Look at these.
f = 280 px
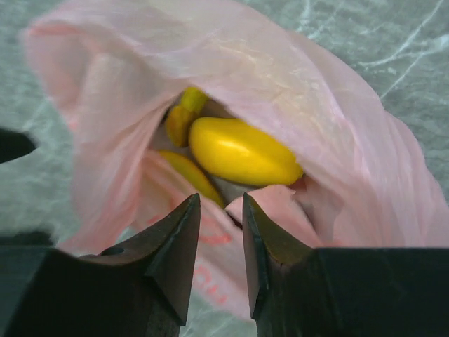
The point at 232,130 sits 26.5 centimeters from the camera.
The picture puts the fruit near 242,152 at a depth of 25.8 centimeters.
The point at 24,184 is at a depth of 36.5 centimeters.
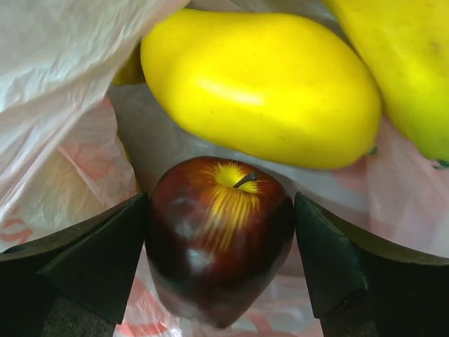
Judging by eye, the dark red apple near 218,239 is 11.1 centimeters from the camera.
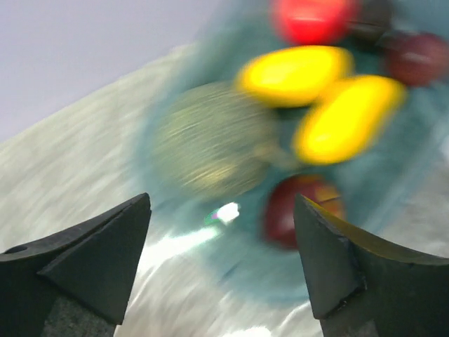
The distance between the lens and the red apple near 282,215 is 27.6 centimeters.
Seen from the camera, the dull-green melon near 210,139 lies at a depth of 24.7 centimeters.
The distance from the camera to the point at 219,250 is 35.0 centimeters.
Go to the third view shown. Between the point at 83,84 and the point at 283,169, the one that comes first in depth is the point at 283,169.
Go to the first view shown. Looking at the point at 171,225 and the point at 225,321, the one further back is the point at 225,321.
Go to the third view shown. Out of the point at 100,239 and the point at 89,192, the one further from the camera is the point at 89,192.
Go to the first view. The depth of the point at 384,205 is 12.6 centimeters.
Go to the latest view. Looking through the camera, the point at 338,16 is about 29.3 centimeters away.
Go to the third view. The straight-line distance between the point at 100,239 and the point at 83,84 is 39.8 centimeters.
